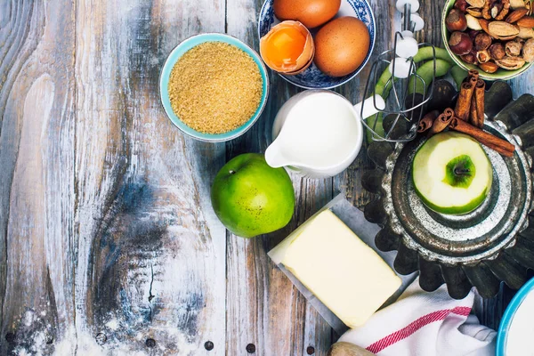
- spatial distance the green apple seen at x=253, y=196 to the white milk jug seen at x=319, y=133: 8.8 cm
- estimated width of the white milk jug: 8.3 cm
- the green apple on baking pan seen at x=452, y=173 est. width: 7.5 cm
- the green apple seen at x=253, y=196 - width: 7.9 cm
